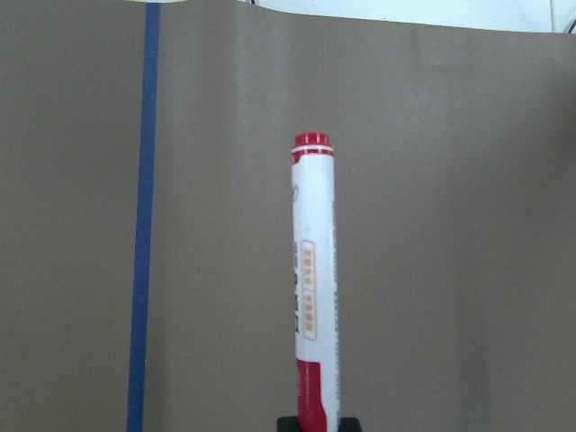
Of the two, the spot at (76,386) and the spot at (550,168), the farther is the spot at (550,168).
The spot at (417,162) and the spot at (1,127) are 311 millimetres apart.
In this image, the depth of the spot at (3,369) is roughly 276 millimetres.
